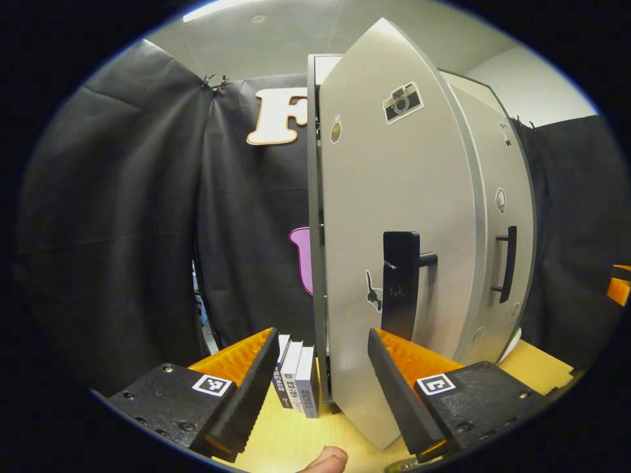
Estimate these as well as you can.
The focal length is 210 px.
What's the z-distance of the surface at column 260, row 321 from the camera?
28.5 inches.
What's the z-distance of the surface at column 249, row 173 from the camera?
26.8 inches.
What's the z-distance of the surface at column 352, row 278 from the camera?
10.4 inches.
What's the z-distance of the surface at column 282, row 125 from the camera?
25.3 inches.
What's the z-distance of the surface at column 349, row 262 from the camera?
10.6 inches.
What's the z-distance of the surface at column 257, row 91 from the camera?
25.1 inches.
